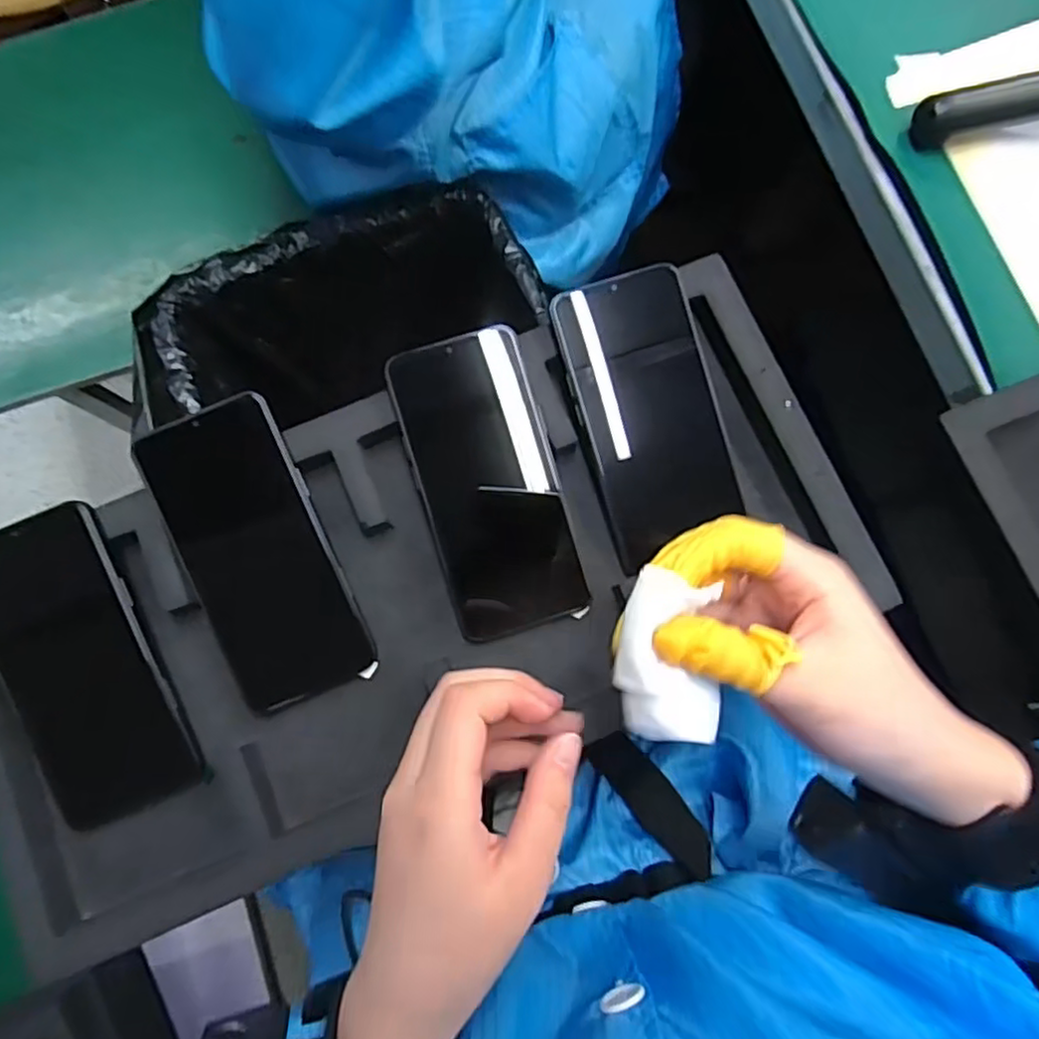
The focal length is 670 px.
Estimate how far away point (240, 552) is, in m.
0.37
